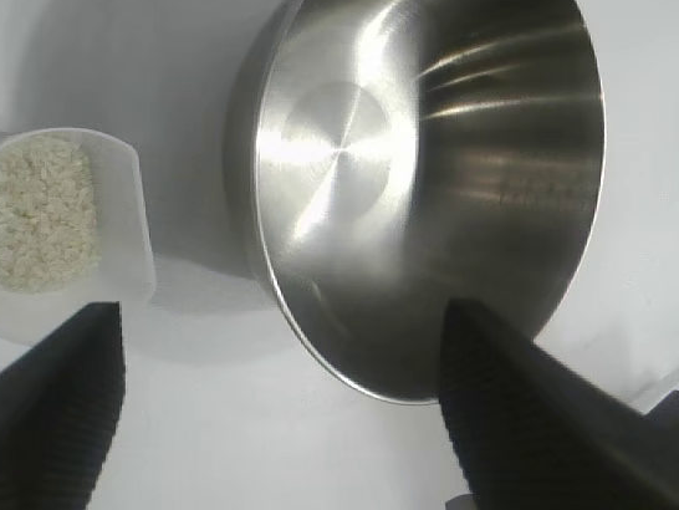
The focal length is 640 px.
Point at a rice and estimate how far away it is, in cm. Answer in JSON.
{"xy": [23, 235], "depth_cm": 23.4}
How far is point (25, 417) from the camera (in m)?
0.081
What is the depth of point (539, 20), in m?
0.293
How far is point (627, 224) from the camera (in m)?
0.511
